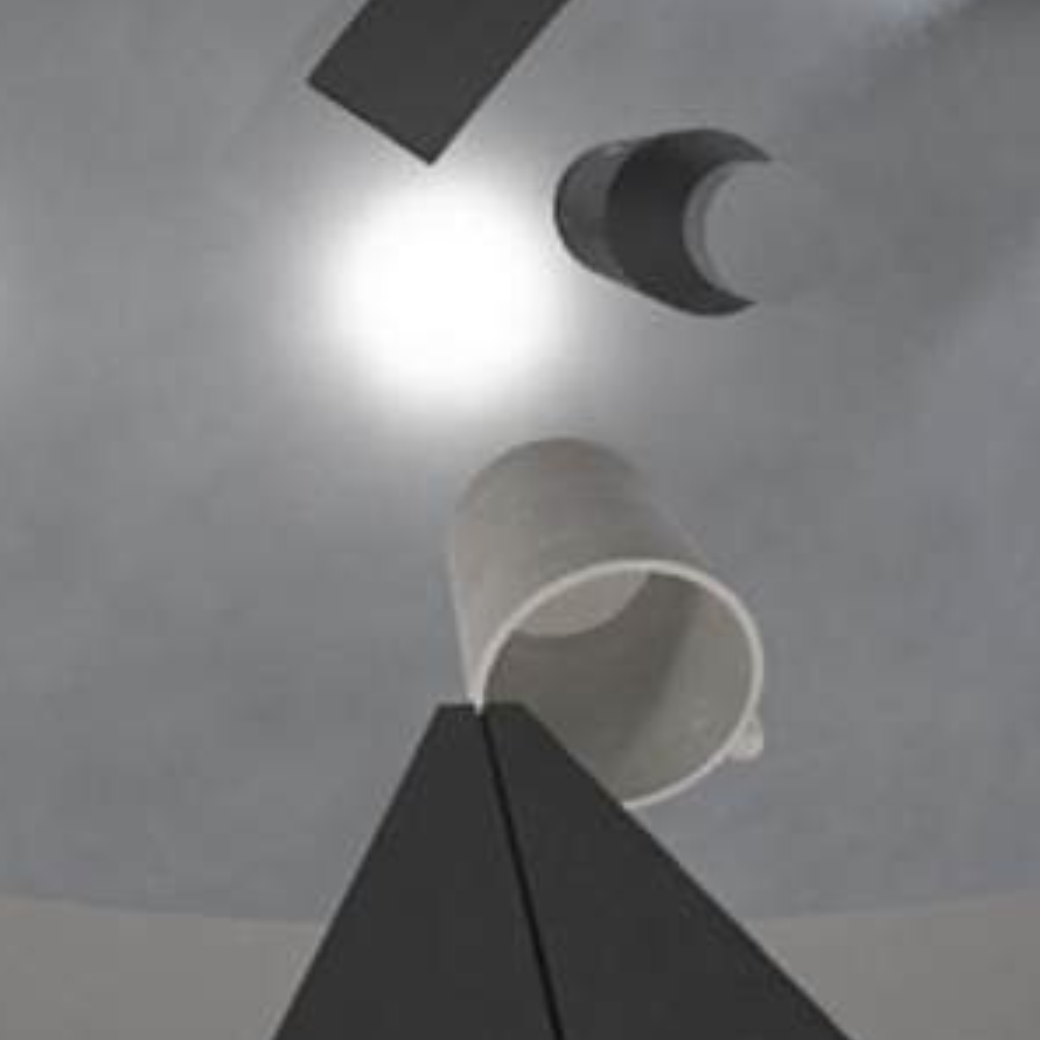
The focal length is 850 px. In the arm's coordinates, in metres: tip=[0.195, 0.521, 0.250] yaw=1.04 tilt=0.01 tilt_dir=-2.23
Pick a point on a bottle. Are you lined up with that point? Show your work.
Bottle: pixel (681, 222)
Going straight down, the gripper lands at: (418, 368)
Offset right in the picture ≈ 0.053 m
Offset up in the picture ≈ 0.056 m
Picture right, in the arm's axes = (cos(yaw), sin(yaw)) = (cos(1.04), sin(1.04)) = (0.506, 0.862)
Picture up, in the arm's axes = (-sin(yaw), cos(yaw)) = (-0.862, 0.506)
Move = offset right · picture right + offset up · picture up = 0.053 · (0.506, 0.862) + 0.056 · (-0.862, 0.506) = (-0.021, 0.074) m
Target = tip + move = (0.195, 0.521) + (-0.021, 0.074) = (0.174, 0.595) m
Length of the move = √((-0.021)² + 0.074²) = 0.077 m
Lined up (within 0.02 m)? 0.077 ≥ 0.02, so no
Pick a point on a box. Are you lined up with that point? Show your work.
Box: pixel (439, 47)
Going straight down, the gripper lands at: (418, 368)
Offset right in the picture ≈ 0.005 m
Offset up in the picture ≈ 0.106 m
Picture right, in the arm's axes = (cos(yaw), sin(yaw)) = (cos(1.04), sin(1.04)) = (0.506, 0.862)
Picture up, in the arm's axes = (-sin(yaw), cos(yaw)) = (-0.862, 0.506)
Move = offset right · picture right + offset up · picture up = 0.005 · (0.506, 0.862) + 0.106 · (-0.862, 0.506) = (-0.089, 0.058) m
Target = tip + move = (0.195, 0.521) + (-0.089, 0.058) = (0.106, 0.579) m
Length of the move = √((-0.089)² + 0.058²) = 0.106 m
Lined up (within 0.02 m)? 0.106 ≥ 0.02, so no
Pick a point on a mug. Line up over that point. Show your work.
Mug: pixel (604, 642)
Going straight down, the gripper lands at: (418, 368)
Offset right in the picture ≈ 0.070 m
Offset up in the picture ≈ -0.098 m
Picture right, in the arm's axes = (cos(yaw), sin(yaw)) = (cos(1.04), sin(1.04)) = (0.506, 0.862)
Picture up, in the arm's axes = (-sin(yaw), cos(yaw)) = (-0.862, 0.506)
Move = offset right · picture right + offset up · picture up = 0.070 · (0.506, 0.862) + (-0.098) · (-0.862, 0.506) = (0.120, 0.011) m
Target = tip + move = (0.195, 0.521) + (0.120, 0.011) = (0.315, 0.532) m
Length of the move = √(0.120² + 0.011²) = 0.121 m
Lined up to begin with (within 0.02 m)? 0.121 ≥ 0.02, so no
